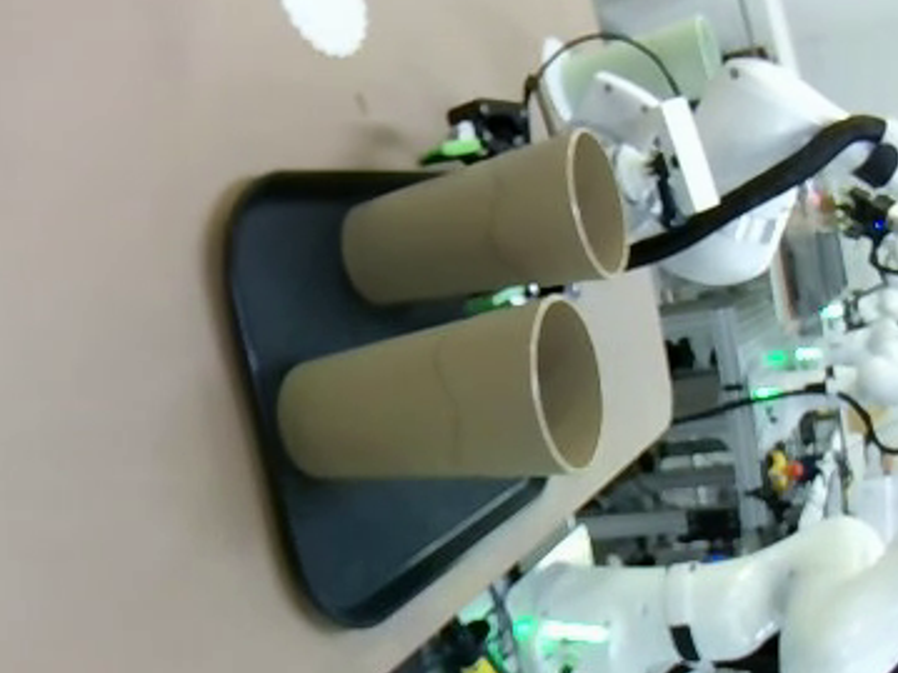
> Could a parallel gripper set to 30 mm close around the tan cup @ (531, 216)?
No.
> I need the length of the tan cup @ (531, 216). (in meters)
0.170 m.
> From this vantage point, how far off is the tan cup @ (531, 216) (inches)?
18.8 in.
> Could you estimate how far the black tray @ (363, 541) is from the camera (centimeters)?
53.9 cm.
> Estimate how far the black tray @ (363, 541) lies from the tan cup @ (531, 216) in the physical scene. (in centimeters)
21.3 cm.
